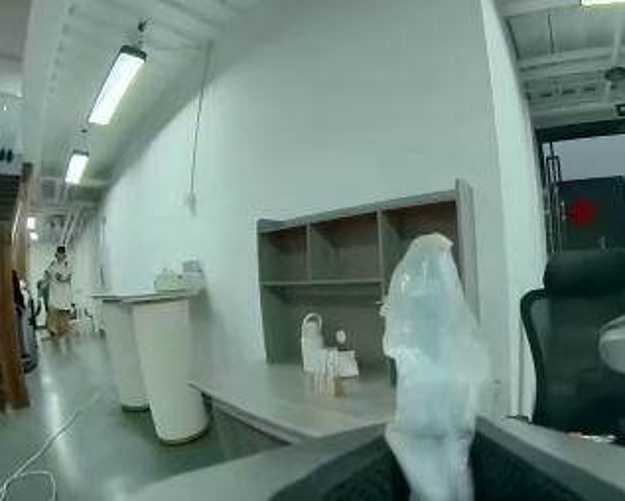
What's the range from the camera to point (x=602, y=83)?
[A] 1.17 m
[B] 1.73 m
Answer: B
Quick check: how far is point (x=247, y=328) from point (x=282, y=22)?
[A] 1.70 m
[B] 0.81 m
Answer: A
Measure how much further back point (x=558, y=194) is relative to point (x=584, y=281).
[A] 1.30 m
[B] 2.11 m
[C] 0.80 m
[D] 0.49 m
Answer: B
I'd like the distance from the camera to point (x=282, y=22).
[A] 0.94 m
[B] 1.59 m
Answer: B
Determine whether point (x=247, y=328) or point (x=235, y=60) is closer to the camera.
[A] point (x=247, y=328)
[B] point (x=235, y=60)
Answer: A
